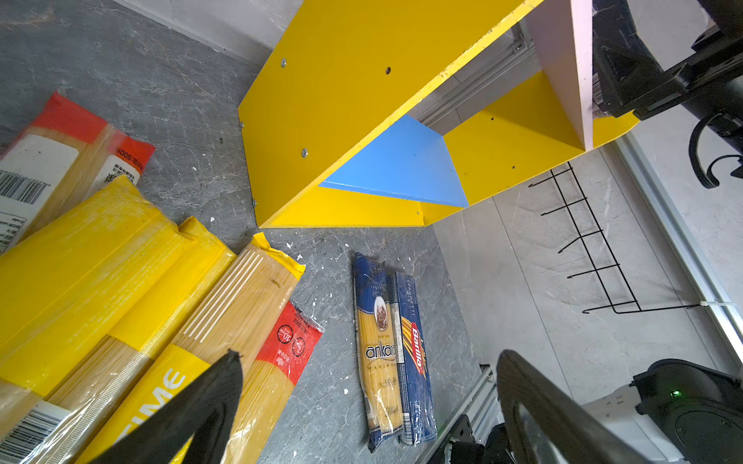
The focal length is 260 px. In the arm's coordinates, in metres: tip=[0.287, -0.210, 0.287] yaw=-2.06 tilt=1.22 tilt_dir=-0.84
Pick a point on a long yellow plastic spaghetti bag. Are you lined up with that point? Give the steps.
Long yellow plastic spaghetti bag: at (78, 273)
Going straight down, the gripper lands at: (172, 401)
Offset right in the picture ≈ -0.105 m
Offset up in the picture ≈ 0.074 m
Picture right, in the arm's axes = (cos(yaw), sin(yaw)) = (cos(-2.06), sin(-2.06)) = (-0.470, -0.883)
Picture up, in the arm's axes = (-sin(yaw), cos(yaw)) = (0.883, -0.470)
Move = offset right * picture right + offset up * picture up = -0.105 * (-0.470, -0.883) + 0.074 * (0.883, -0.470) = (0.115, 0.058) m
Goal = tip + move = (0.287, -0.210) + (0.115, 0.058) = (0.402, -0.152) m
Length of the move = sqrt(0.115^2 + 0.058^2) = 0.129 m
Lined up (within 0.02 m)? 0.129 >= 0.02, so no
